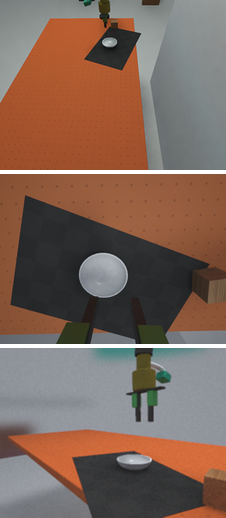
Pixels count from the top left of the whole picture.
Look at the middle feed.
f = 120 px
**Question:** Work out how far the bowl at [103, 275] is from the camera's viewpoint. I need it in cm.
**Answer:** 29.1cm

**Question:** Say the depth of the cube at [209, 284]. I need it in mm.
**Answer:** 244mm

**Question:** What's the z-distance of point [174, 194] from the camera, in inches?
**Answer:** 9.7in

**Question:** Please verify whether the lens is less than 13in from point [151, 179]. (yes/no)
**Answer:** yes

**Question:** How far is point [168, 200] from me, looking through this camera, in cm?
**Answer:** 24.8cm

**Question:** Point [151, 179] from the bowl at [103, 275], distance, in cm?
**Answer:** 22.2cm

